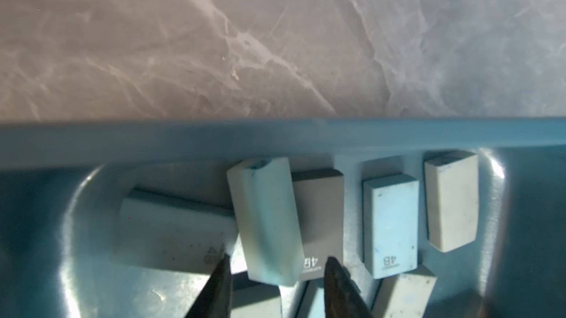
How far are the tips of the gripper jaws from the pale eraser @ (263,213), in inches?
1 in.
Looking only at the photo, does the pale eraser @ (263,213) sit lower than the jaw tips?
No.
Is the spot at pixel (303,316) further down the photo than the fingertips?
Yes.
